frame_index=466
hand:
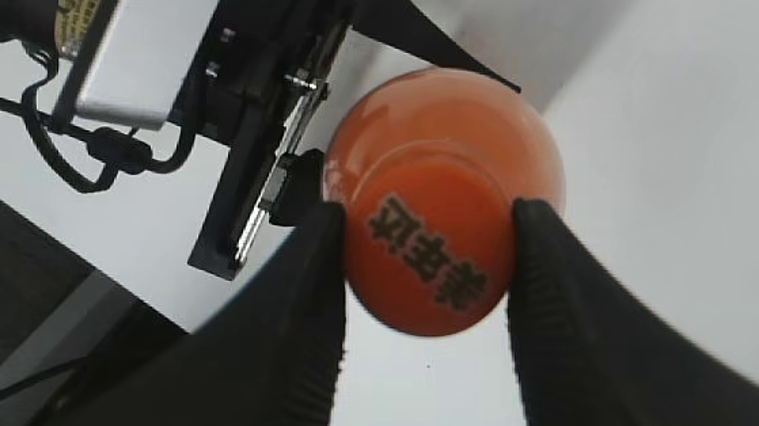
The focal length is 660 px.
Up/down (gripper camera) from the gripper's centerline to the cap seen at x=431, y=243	Up
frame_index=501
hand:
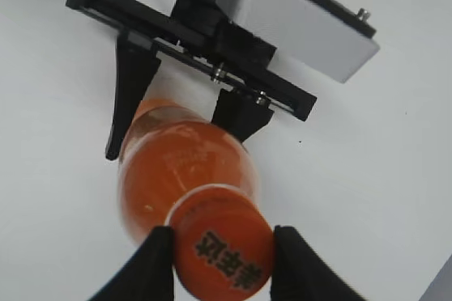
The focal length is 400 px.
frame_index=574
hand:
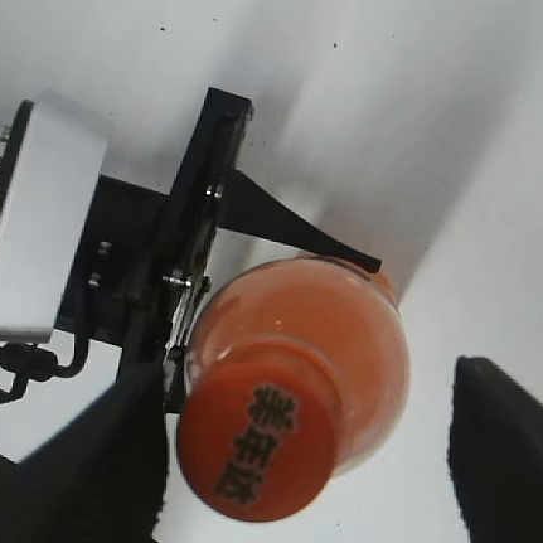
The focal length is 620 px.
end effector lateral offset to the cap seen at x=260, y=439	1 cm to the left
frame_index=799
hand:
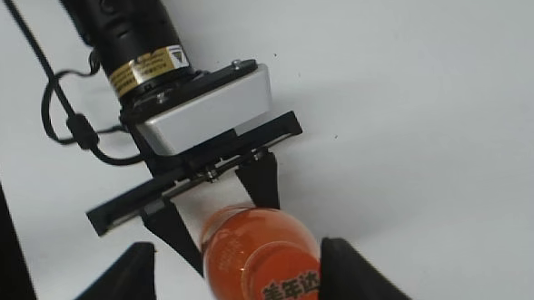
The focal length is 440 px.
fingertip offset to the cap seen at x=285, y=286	2 cm to the right / 3 cm down / 3 cm forward
